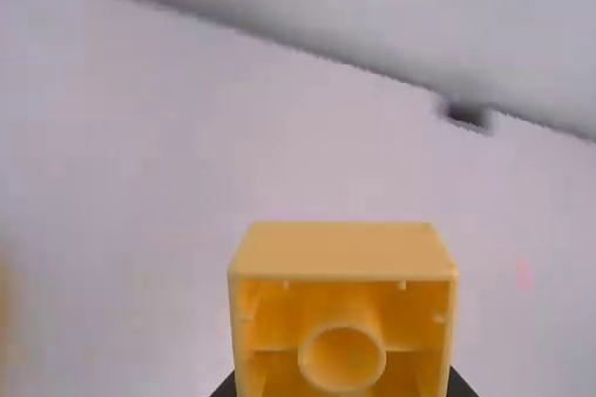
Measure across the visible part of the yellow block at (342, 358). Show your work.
Actual span: about 3.2 cm
Edges: (234, 358), (451, 358)
Span in the image = 451 - 234 = 217 px
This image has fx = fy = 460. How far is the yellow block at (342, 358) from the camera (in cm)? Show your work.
Depth = focal length * actual span / span in the image = 460 * 3.2 / 217 = 6.8 cm
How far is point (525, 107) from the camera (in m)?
0.49
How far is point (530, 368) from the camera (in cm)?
40.5
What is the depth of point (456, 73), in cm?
44.3
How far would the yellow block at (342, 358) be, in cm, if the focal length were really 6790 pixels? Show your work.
Depth = focal length * actual span / span in the image = 6790 * 3.2 / 217 = 100.1 cm
